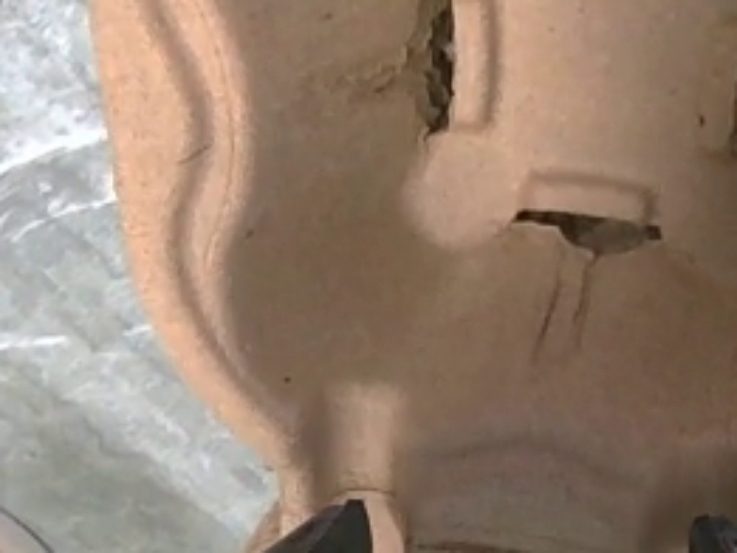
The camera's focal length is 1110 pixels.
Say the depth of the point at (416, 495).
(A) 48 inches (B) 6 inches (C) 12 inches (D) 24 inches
B
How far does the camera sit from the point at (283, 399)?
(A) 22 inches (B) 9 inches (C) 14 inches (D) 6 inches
D
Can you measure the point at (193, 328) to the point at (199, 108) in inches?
1 inch.
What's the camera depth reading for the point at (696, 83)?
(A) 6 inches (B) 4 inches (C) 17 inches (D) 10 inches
A
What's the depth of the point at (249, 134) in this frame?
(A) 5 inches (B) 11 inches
A
